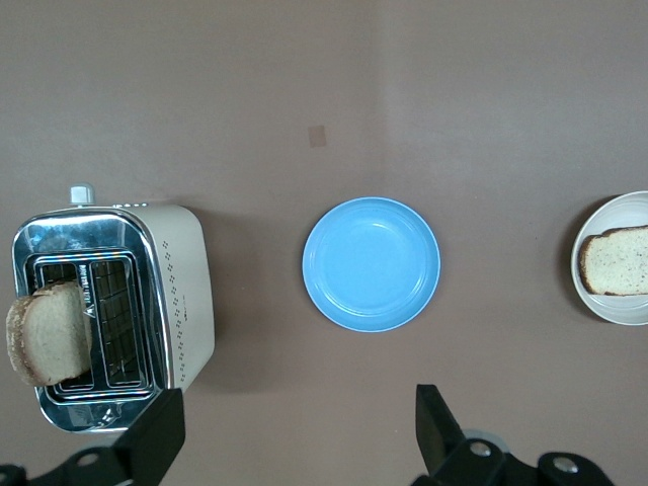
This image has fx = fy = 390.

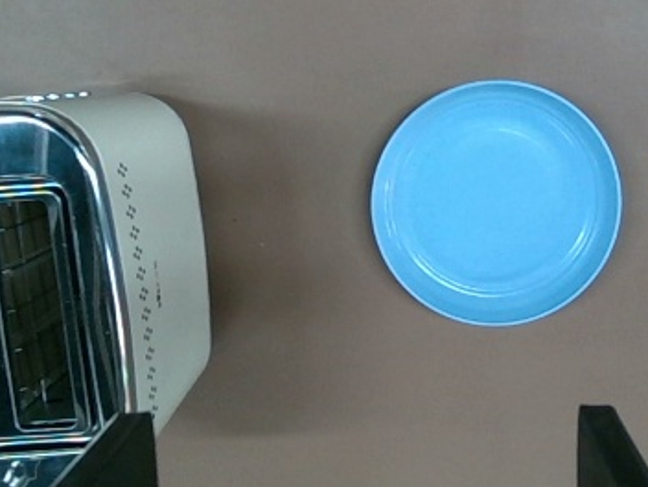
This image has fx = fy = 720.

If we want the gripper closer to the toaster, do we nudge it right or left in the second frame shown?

left

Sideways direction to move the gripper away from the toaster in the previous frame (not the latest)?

right

